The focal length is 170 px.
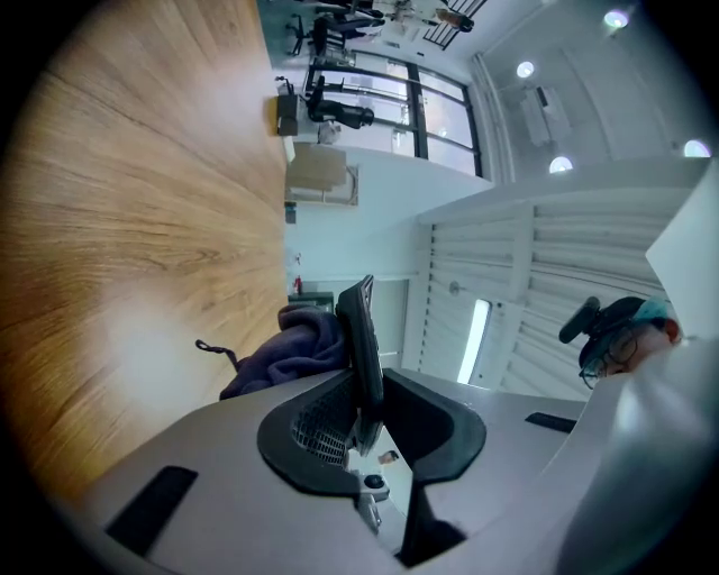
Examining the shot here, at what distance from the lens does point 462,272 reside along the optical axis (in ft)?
7.79

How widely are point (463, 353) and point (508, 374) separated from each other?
2.661 ft

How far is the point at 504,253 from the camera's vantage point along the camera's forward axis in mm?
1635

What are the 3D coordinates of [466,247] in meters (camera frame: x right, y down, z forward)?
(1.497, -0.560, 2.250)

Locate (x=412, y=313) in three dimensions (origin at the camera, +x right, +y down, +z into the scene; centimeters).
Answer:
(97.8, 56.9, 334.4)

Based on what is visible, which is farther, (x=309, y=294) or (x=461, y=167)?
(x=461, y=167)

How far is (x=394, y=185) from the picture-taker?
2.78 metres

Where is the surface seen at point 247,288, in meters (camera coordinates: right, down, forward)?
(-0.318, 0.006, 0.412)

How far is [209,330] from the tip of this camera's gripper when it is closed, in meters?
0.32

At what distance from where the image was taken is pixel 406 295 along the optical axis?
133.04 inches

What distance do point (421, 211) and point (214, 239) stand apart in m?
3.31

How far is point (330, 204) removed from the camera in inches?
99.30

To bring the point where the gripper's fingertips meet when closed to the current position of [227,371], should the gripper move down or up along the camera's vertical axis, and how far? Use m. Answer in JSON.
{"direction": "down", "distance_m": 0.127}

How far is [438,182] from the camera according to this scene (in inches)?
115.02

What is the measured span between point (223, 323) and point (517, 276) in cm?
207.8

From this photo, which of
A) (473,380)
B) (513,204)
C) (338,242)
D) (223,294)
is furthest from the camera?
(338,242)

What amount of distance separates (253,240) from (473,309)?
2574 millimetres

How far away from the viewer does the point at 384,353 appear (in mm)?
3598

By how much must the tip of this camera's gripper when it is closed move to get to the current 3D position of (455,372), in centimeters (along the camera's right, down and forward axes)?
(148.5, 136.9, 231.8)

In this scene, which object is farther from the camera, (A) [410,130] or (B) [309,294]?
(A) [410,130]

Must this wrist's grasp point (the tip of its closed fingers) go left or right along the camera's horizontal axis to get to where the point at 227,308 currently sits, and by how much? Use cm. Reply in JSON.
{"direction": "left", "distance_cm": 30.3}

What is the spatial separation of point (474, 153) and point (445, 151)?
1034 millimetres

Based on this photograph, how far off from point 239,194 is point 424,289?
3.30m

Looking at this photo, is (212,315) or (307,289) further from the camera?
(307,289)

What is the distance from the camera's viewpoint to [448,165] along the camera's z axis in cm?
326.7

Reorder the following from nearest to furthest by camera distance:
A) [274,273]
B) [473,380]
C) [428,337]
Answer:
1. [274,273]
2. [473,380]
3. [428,337]

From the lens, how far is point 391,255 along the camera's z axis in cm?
303.4
